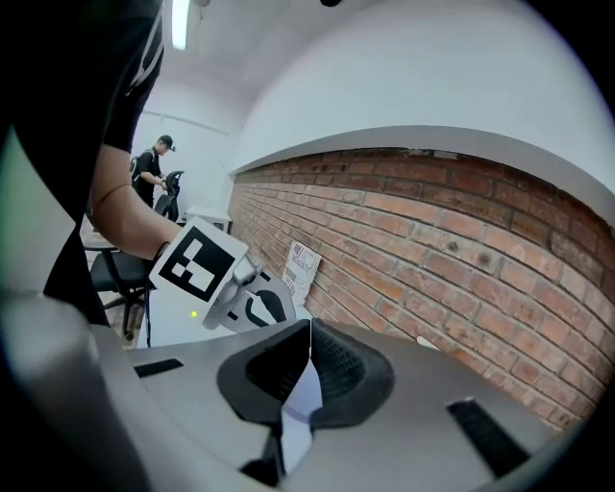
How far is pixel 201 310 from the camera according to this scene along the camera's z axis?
0.107 meters

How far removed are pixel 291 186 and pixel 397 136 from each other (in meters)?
0.669

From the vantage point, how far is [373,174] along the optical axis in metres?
0.469

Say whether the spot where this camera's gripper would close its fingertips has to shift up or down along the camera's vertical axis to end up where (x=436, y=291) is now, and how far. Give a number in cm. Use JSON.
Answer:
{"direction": "down", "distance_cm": 6.4}

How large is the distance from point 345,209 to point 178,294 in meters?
0.554

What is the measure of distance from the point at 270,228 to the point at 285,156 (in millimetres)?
498

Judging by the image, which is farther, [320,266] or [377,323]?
[320,266]

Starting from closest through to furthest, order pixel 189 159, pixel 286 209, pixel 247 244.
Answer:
pixel 286 209, pixel 247 244, pixel 189 159

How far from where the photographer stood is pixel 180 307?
9.6 centimetres

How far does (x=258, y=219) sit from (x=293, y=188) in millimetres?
514

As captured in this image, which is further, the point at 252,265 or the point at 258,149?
the point at 258,149

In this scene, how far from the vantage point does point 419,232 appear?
352 mm

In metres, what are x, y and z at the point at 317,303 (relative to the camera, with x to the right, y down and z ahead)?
(0.031, 0.244, 0.611)

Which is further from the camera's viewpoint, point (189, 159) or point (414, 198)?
point (189, 159)

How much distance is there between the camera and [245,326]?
0.157 metres

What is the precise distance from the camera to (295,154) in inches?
29.10

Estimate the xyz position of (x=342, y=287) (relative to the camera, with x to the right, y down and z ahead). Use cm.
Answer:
(12.0, 15.2, 52.7)

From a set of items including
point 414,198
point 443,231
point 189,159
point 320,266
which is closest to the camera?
point 443,231

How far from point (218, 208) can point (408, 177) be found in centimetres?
292.2

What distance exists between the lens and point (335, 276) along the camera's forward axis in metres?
0.556

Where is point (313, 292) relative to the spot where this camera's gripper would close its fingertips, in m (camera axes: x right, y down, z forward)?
(0.022, 0.150, 0.529)

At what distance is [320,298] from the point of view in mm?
603

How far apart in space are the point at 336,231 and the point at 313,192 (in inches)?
10.41

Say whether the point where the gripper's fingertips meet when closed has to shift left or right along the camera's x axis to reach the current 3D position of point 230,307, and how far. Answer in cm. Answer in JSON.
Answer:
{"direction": "left", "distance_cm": 8.6}

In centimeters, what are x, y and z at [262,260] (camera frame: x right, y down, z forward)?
(-36.3, 10.4, 107.7)

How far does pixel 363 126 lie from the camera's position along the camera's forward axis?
0.343 metres

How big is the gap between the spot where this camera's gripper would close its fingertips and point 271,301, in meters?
0.108
